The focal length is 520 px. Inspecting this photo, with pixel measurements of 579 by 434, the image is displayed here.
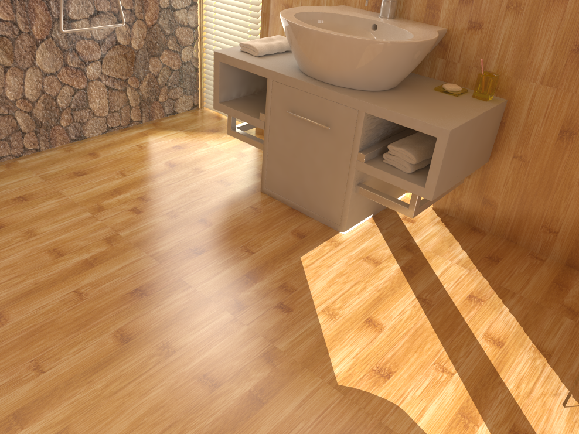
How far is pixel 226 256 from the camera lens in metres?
1.96

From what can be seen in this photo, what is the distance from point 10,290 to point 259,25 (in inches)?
70.5

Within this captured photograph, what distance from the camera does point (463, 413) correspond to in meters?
1.44

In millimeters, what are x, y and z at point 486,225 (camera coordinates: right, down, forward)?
(855, 36, 2268)

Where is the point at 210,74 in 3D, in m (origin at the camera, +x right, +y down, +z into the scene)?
(-0.47, -0.85, 3.09)

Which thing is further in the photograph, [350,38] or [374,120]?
[374,120]

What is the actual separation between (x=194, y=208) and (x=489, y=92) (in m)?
1.27

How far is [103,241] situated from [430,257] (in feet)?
4.18

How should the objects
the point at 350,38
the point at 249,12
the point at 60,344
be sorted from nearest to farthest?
1. the point at 60,344
2. the point at 350,38
3. the point at 249,12

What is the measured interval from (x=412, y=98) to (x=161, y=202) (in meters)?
1.13

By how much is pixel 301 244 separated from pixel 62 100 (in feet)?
4.63

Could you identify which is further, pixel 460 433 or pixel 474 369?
pixel 474 369

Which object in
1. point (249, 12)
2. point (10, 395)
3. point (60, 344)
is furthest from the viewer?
point (249, 12)

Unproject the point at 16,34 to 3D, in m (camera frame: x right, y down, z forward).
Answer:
(-1.18, -0.79, 2.24)

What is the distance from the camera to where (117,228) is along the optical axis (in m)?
2.06

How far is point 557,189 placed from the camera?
202 centimetres

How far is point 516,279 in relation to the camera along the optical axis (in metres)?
1.99

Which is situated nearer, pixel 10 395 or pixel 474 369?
pixel 10 395

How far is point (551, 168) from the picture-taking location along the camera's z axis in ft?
6.57

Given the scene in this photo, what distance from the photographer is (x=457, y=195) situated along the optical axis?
2307 millimetres

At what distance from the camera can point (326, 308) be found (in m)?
1.76

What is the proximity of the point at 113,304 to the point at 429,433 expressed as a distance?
3.40 ft

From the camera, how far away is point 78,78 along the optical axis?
2.54 m
